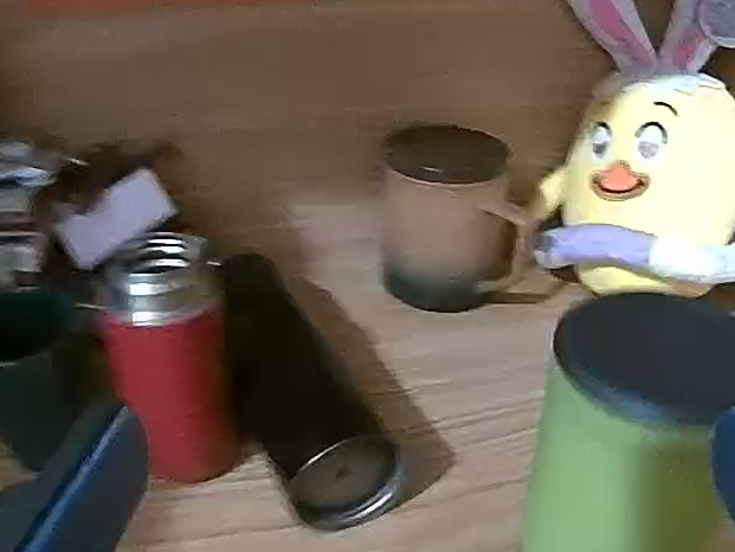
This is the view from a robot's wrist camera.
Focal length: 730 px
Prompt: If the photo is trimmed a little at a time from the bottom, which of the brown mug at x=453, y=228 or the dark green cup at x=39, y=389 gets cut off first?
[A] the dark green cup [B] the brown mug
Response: A

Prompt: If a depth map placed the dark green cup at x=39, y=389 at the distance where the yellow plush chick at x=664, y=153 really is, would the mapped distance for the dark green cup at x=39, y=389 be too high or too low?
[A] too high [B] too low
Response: A

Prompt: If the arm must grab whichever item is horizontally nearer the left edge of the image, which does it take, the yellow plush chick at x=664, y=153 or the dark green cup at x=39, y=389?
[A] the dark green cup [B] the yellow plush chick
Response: A

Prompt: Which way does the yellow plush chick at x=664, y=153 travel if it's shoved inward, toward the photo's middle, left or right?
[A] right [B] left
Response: B

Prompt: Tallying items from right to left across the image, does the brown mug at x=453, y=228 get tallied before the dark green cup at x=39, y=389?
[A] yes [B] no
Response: A

